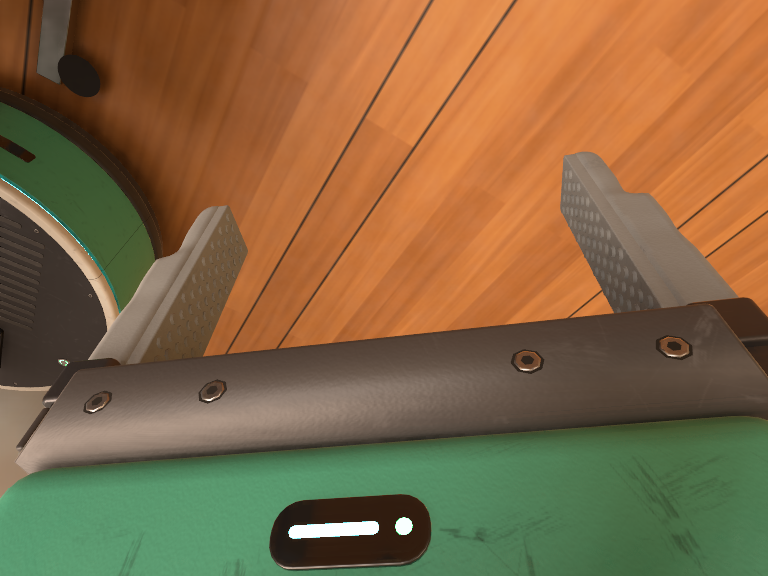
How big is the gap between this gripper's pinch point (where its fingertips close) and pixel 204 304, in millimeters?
69

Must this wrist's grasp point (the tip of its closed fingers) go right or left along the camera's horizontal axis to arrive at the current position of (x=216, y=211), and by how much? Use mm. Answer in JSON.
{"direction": "left", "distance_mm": 60}

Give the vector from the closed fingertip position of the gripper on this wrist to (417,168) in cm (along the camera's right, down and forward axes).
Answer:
(6.2, -20.4, 75.9)

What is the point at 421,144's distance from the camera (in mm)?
890

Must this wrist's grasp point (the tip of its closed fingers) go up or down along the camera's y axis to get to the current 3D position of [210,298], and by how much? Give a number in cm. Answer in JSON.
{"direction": "down", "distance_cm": 3.1}

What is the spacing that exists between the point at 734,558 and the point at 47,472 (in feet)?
0.291

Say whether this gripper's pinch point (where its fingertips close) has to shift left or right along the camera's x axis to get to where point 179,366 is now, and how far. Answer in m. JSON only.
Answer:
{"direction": "left", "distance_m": 0.039}

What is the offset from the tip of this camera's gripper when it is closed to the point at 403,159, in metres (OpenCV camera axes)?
(0.034, -0.218, 0.749)

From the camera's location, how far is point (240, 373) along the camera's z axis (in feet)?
0.263

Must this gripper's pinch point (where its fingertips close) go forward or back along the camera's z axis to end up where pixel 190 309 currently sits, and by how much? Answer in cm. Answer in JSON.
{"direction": "back", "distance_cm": 3.2}

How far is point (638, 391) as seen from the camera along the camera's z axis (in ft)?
0.211

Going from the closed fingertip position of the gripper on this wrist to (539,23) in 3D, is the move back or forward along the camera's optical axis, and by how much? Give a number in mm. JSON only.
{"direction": "forward", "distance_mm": 589}

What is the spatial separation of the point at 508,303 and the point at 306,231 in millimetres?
501

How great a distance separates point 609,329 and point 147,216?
100.6 centimetres

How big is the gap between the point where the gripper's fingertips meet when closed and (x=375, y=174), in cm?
79.7

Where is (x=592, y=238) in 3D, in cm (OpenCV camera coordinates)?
(5.7, -1.4, 13.0)

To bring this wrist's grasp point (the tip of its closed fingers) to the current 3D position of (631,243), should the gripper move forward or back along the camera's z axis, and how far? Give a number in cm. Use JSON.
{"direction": "back", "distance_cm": 5.3}

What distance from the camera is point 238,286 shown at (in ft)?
3.753

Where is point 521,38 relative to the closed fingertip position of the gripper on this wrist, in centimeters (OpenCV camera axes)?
(21.8, -37.4, 60.4)

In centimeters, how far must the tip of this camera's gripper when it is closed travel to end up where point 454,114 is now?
75.4
